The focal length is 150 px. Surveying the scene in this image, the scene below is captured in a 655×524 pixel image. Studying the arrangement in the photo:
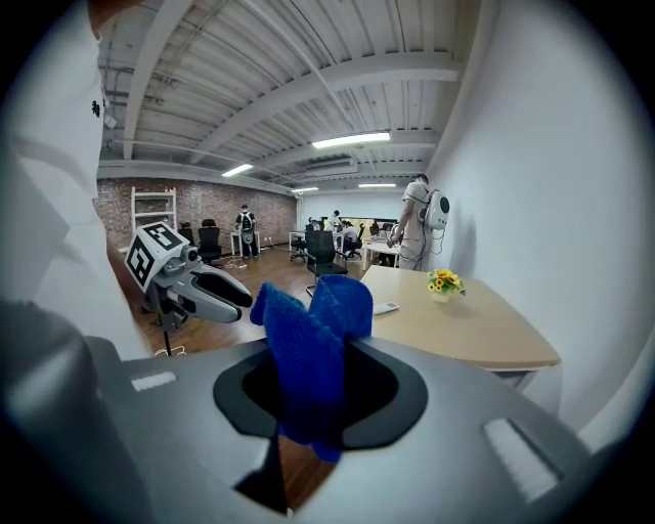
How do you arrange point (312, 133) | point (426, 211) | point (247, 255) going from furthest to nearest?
1. point (247, 255)
2. point (312, 133)
3. point (426, 211)

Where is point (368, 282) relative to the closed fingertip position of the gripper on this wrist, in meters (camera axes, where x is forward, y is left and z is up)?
(0.867, -0.275, -0.115)

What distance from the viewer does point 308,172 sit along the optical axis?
379.1 centimetres

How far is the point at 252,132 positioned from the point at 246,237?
262.6 centimetres

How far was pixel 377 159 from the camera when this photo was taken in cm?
349.2

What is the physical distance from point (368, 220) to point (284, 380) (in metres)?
5.38

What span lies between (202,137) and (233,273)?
2832 millimetres

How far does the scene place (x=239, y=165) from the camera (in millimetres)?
2617

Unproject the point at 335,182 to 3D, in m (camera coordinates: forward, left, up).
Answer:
(5.126, -0.271, 2.620)

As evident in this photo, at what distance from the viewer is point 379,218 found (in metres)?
4.97

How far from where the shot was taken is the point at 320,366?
7.4cm

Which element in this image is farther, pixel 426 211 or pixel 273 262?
pixel 273 262

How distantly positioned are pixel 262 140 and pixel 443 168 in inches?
135.25

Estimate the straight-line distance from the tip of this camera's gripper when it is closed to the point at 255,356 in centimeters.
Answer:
4.7

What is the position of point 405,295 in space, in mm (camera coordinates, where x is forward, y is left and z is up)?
(799, -438, -214)

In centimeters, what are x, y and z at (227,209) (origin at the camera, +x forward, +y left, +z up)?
(402.8, 296.3, 142.1)

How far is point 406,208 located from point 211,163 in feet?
15.20

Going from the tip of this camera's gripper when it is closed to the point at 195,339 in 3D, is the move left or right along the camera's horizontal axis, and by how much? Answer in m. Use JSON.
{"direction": "left", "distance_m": 1.302}

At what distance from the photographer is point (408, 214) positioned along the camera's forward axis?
1.55 meters

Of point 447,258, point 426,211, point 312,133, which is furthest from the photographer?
point 312,133

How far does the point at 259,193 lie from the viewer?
16.182 ft

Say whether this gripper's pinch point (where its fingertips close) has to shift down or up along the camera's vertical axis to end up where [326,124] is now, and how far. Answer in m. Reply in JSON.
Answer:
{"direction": "up", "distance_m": 2.335}

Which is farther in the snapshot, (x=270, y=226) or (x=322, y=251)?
(x=270, y=226)

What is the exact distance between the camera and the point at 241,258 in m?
4.06

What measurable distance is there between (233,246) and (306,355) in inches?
203.71

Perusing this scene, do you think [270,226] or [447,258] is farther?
[270,226]

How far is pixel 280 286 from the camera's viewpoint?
258.4cm
